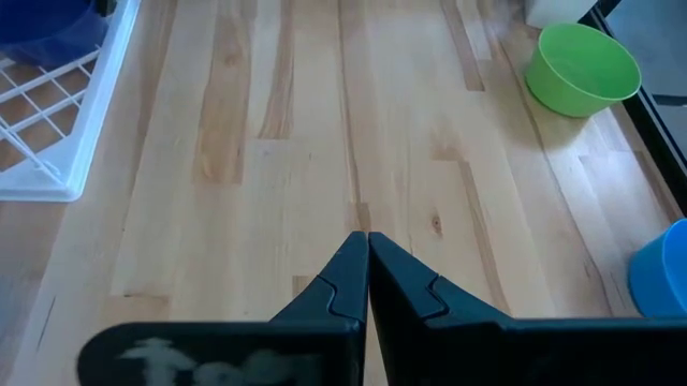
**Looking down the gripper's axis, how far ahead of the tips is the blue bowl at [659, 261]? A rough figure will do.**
0.15 m.

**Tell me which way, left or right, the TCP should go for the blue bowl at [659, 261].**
Right.

